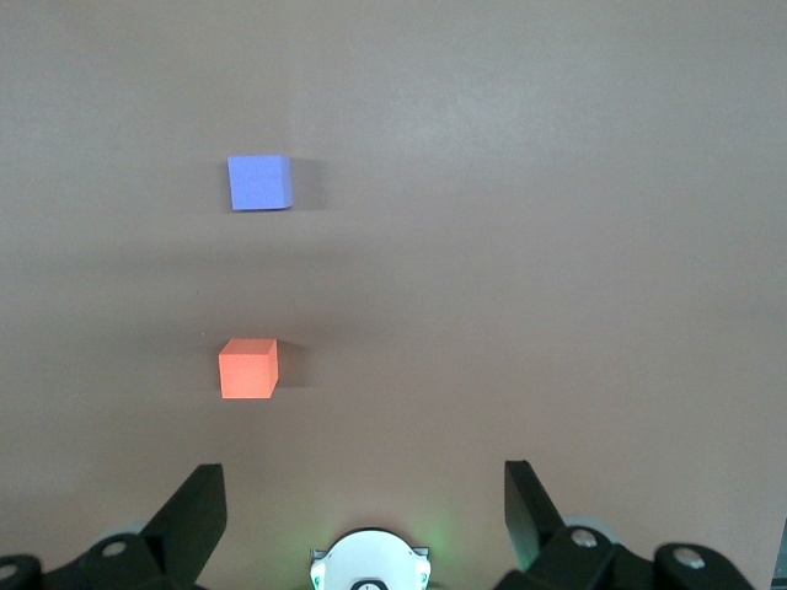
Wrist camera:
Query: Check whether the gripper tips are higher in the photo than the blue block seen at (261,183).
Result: no
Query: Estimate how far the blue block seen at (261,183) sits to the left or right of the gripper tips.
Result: left 14.0 cm
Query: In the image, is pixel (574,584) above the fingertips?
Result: no
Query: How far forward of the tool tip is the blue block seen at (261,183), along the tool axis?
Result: approximately 40.0 cm
